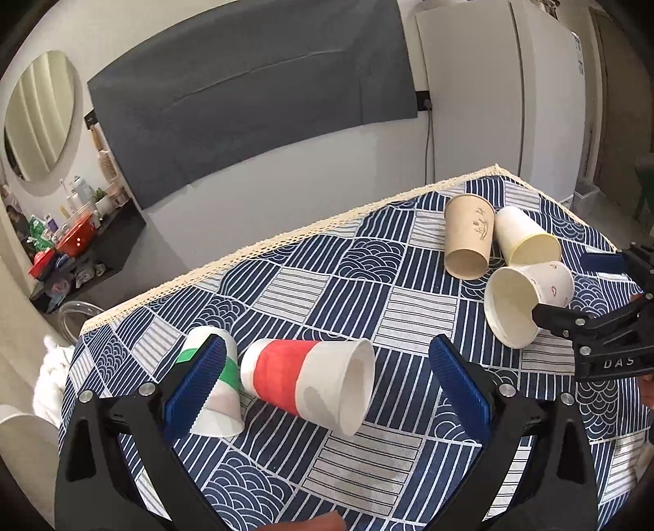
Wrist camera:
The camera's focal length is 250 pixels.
Checking the point at (282, 366) against the point at (229, 161), the one with less depth is the point at (282, 366).
In camera coordinates, the point at (242, 265) has a depth of 35.0 cm.
Checking the point at (425, 113) against the point at (531, 246), the one with less depth is the point at (531, 246).
Looking through the camera, the point at (513, 291) is about 17.6 cm away.
From the lens, the point at (142, 198) is about 75.4 cm away.
Taking depth into account, the point at (242, 265) and the point at (513, 291) are 33.6 cm apart.
